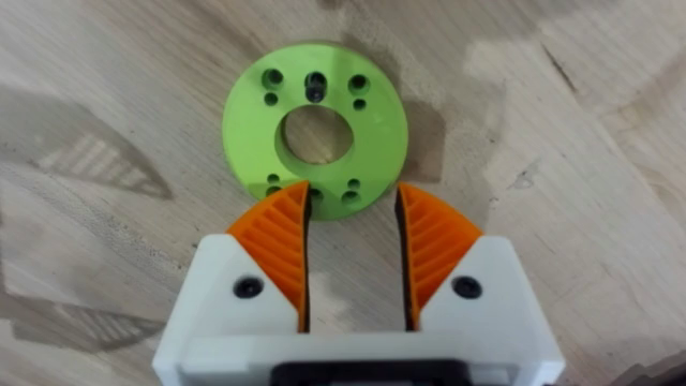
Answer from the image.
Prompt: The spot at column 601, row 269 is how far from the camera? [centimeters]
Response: 23.6

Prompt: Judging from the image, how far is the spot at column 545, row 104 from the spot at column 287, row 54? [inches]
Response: 5.0

